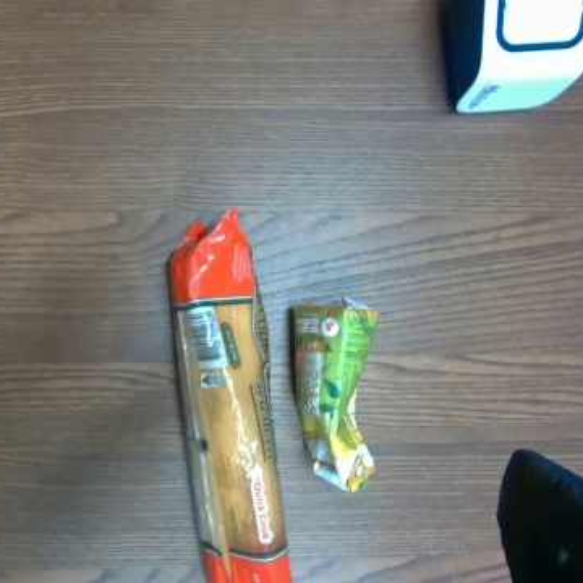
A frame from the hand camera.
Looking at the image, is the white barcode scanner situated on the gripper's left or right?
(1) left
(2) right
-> 2
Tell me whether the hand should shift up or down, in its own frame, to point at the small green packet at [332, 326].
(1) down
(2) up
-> 1
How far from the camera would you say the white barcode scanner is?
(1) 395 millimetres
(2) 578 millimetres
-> 1
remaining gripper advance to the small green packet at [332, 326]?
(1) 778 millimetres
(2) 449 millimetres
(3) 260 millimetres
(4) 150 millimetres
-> 3
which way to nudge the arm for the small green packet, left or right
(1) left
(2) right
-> 2
